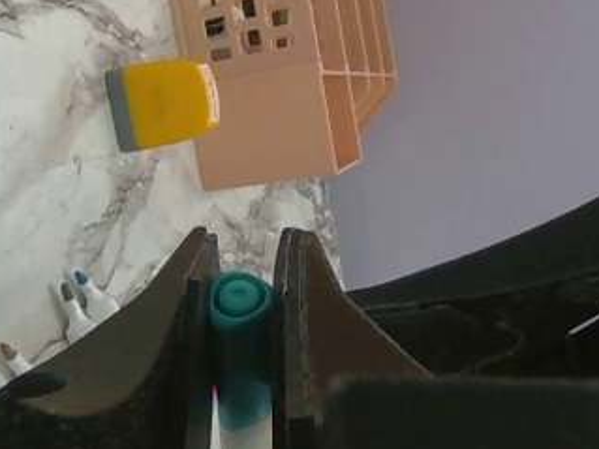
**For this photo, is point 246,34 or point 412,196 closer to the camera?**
point 246,34

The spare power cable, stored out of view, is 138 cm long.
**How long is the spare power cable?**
The spare power cable is 138 cm long.

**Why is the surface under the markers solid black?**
It isn't; it's white with grey marbling.

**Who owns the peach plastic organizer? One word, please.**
Unknown

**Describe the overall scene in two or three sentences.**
A dark gripper is holding a marker with a teal cap over a white marbled surface. A yellow and grey block-like item sits next to a peach-coloured plastic organizer with compartments, and a few more markers lie at the lower left. The background on the right is a plain greyish-purple.

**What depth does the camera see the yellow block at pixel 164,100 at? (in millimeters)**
about 363 mm

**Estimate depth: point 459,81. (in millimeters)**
about 750 mm

